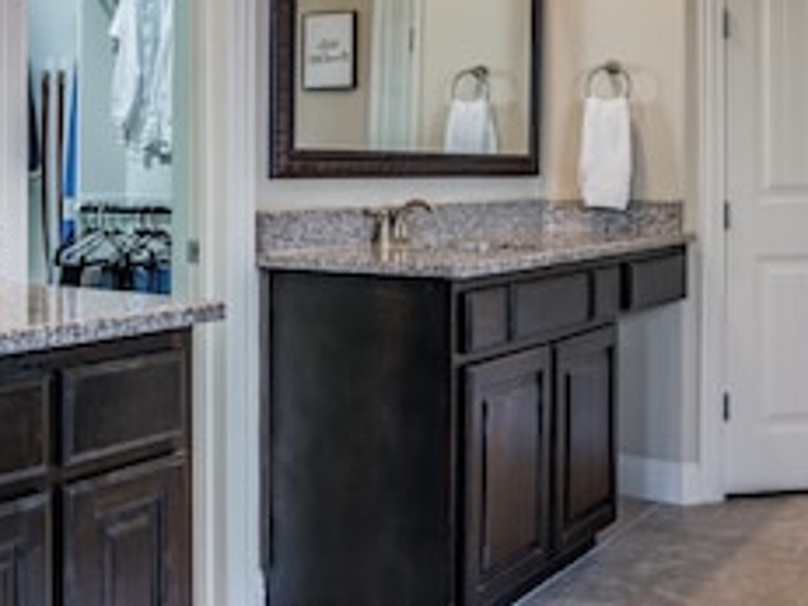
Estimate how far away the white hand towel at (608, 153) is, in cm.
386.7
